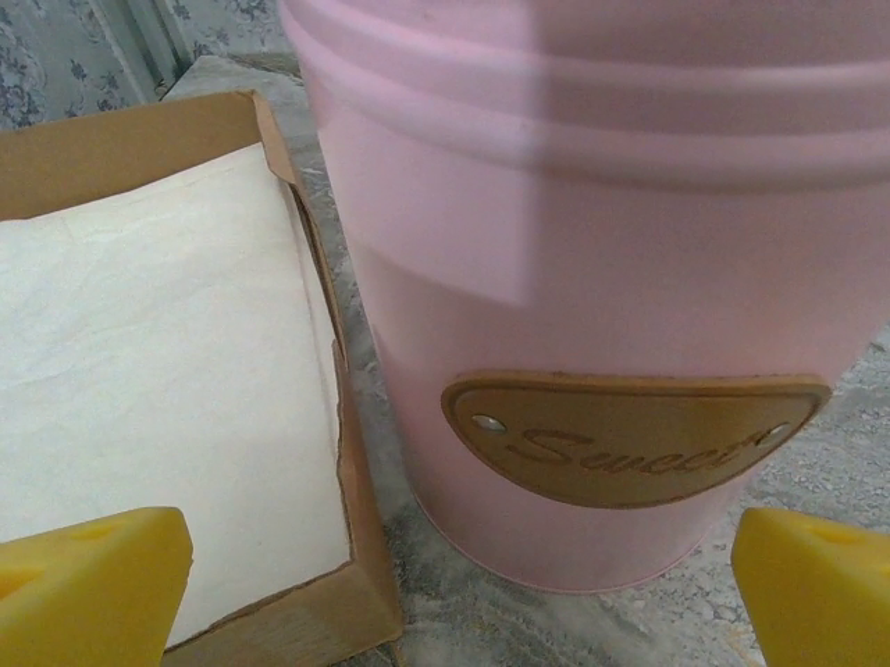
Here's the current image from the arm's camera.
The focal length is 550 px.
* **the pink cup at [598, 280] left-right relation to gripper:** right
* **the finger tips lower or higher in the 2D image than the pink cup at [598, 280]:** lower
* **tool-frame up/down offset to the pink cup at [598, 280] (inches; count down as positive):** -2.0
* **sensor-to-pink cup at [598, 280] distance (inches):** 2.3
